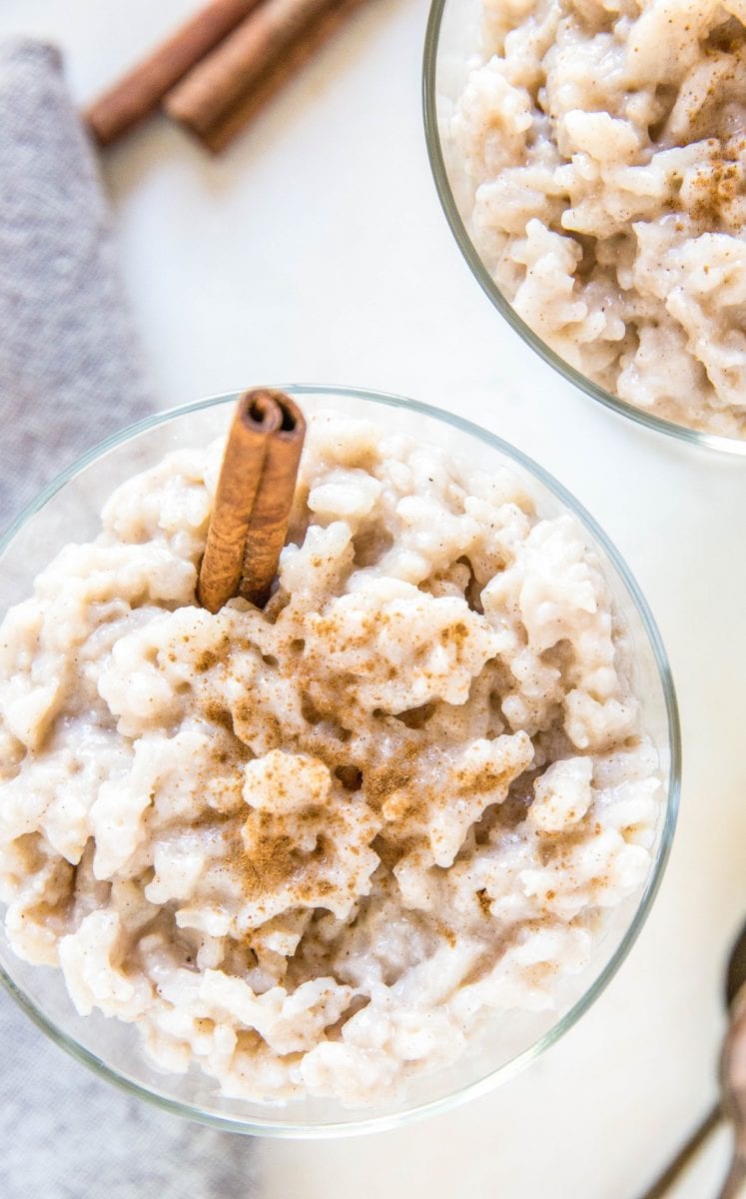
<question>From the camera, how far is the cinnamon stick garnish at (252, 499) (centimeters)?</question>
<answer>About 26.2 cm</answer>
<question>distance camera the spot at pixel (92, 798)
I need it in centimeters.</question>
<answer>About 27.5 cm</answer>
<question>Does the spot at pixel (241, 512) or the spot at pixel (725, 832) sit farther from the camera?</question>
<answer>The spot at pixel (725, 832)</answer>
<question>At what distance from the camera does the spot at pixel (608, 199) appear (centimeters)?</question>
<answer>About 28.5 cm</answer>
